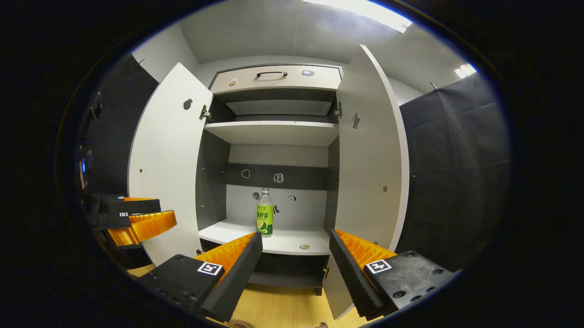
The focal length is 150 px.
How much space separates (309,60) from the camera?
1406mm

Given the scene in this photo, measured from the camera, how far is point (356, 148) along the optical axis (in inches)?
11.45

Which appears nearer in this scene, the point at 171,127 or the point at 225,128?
the point at 171,127

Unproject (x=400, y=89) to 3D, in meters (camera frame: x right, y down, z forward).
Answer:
(1.479, -1.214, 1.304)

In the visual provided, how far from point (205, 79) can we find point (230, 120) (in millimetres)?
1477

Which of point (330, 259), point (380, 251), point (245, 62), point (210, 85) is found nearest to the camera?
point (380, 251)

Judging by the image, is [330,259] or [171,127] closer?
[171,127]

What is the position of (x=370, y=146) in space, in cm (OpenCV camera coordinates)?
(13.5, -4.3, 22.8)

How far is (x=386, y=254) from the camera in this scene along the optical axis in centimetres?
7.6

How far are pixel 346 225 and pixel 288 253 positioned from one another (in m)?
0.21

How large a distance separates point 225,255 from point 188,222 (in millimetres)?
402

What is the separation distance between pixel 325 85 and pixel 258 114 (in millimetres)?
404

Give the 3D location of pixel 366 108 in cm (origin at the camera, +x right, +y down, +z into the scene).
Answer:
(14.0, -12.9, 23.2)

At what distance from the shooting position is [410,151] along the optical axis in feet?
2.69

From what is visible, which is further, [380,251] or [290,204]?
[290,204]

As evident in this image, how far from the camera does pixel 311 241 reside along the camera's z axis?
0.46m

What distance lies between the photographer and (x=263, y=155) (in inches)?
25.58

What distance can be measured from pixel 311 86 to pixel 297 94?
0.07 meters

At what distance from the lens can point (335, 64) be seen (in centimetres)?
142.7

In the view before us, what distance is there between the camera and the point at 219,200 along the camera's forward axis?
0.58 metres

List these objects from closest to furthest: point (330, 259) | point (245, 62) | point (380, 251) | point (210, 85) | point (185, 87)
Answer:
point (380, 251) → point (185, 87) → point (330, 259) → point (210, 85) → point (245, 62)

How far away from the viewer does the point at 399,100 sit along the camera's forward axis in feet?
4.02

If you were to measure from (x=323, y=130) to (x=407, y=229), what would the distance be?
974mm
